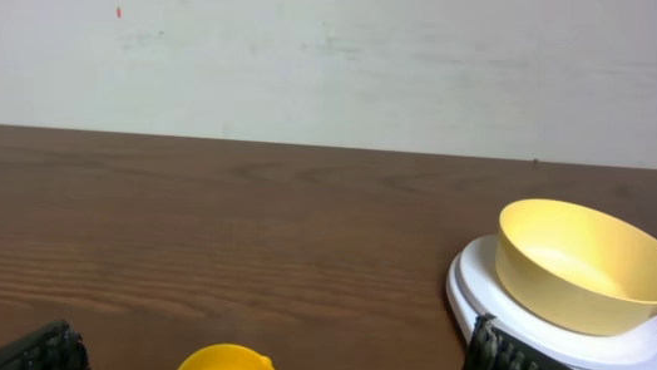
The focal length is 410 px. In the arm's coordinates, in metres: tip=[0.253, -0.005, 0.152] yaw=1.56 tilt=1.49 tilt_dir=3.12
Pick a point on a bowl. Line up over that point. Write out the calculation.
Bowl: pixel (584, 269)
Where the gripper would land: below the image
Offset right in the image ~ 0.260 m
Offset up in the image ~ 0.194 m
Image right, in the arm's axes = (cos(yaw), sin(yaw)) = (cos(1.56), sin(1.56)) = (0.011, 1.000)
Image up, in the arm's axes = (-sin(yaw), cos(yaw)) = (-1.000, 0.011)
Move = offset right * image right + offset up * image up = 0.260 * (0.011, 1.000) + 0.194 * (-1.000, 0.011) = (-0.191, 0.262) m
Goal = tip + move = (0.253, -0.005) + (-0.191, 0.262) = (0.062, 0.257) m
Distance to move = sqrt((-0.191)**2 + 0.262**2) = 0.324 m
Lined up already (within 0.02 m)? 0.324 >= 0.02, so no
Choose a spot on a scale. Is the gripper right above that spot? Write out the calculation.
Scale: pixel (627, 361)
Where the gripper would land: below the image
Offset right in the image ~ 0.246 m
Offset up in the image ~ 0.116 m
Image right, in the arm's axes = (cos(yaw), sin(yaw)) = (cos(1.56), sin(1.56)) = (0.011, 1.000)
Image up, in the arm's axes = (-sin(yaw), cos(yaw)) = (-1.000, 0.011)
Move = offset right * image right + offset up * image up = 0.246 * (0.011, 1.000) + 0.116 * (-1.000, 0.011) = (-0.113, 0.247) m
Goal = tip + move = (0.253, -0.005) + (-0.113, 0.247) = (0.140, 0.242) m
Distance to move = sqrt((-0.113)**2 + 0.247**2) = 0.272 m
Lined up (within 0.02 m)? 0.272 >= 0.02, so no
